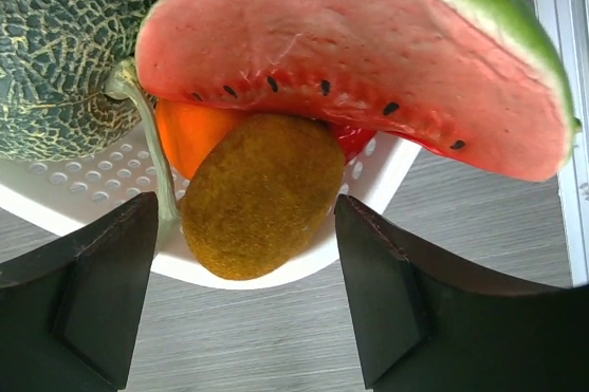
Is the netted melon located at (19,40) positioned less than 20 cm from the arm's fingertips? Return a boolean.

true

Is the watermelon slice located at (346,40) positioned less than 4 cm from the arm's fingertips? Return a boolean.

false

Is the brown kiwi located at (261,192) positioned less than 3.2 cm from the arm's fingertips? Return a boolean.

true

